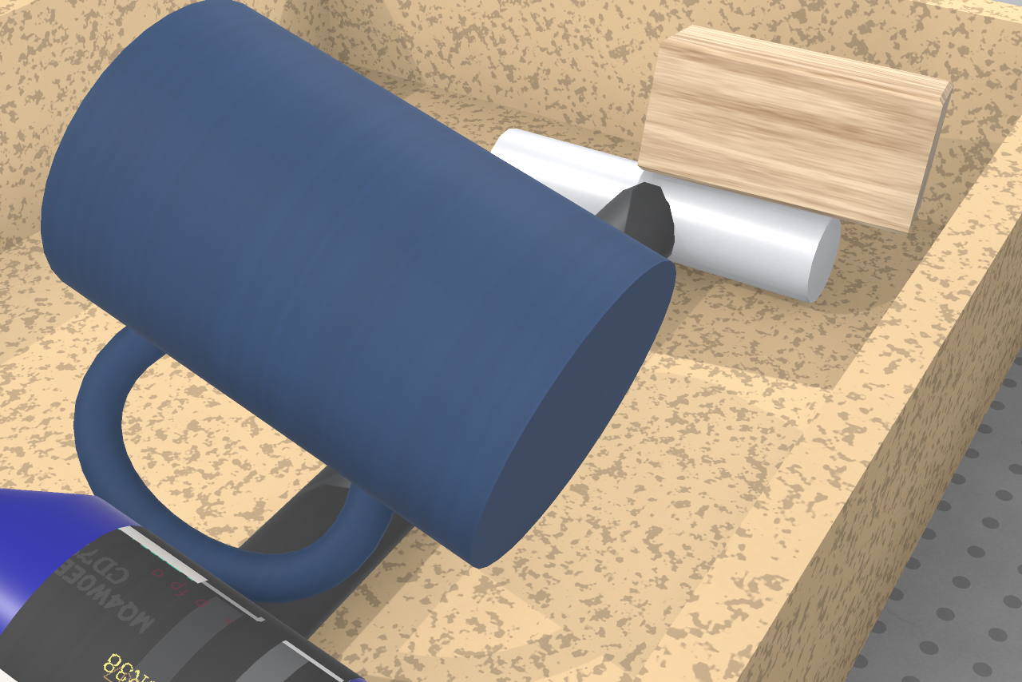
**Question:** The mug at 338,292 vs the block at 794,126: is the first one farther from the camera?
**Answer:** no

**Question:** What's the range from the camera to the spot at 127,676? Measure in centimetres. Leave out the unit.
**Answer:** 23.3

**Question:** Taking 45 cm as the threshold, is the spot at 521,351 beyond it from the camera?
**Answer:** no

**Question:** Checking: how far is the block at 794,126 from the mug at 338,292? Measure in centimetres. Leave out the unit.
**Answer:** 19.8

